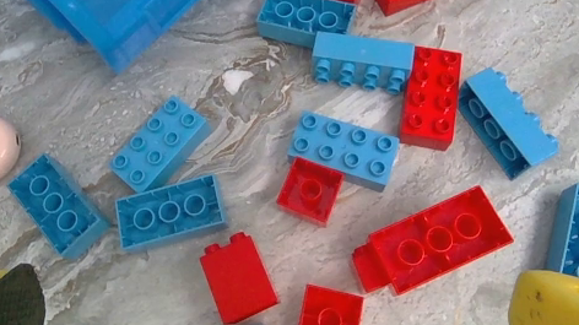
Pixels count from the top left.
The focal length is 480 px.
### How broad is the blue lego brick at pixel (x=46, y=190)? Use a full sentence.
To grasp the blue lego brick at pixel (x=46, y=190), the gripper must open about 3.5 cm.

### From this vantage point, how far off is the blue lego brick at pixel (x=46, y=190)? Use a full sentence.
Seen from the camera, the blue lego brick at pixel (x=46, y=190) lies at a depth of 30.4 cm.

